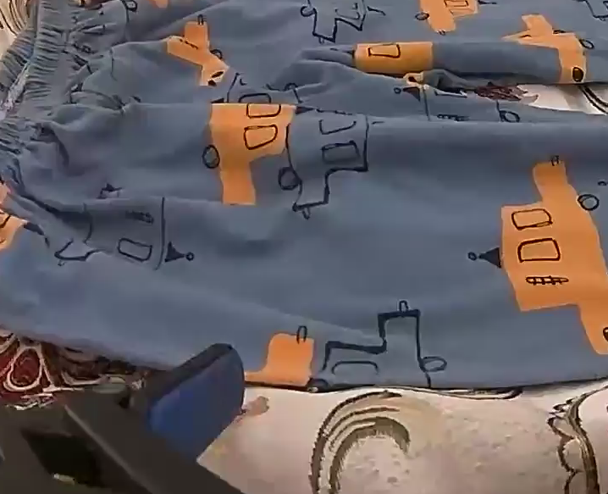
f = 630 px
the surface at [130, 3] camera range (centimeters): 35.7
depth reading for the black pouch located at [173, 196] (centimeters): black pouch not found
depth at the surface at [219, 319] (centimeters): 22.1
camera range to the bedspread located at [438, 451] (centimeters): 16.1
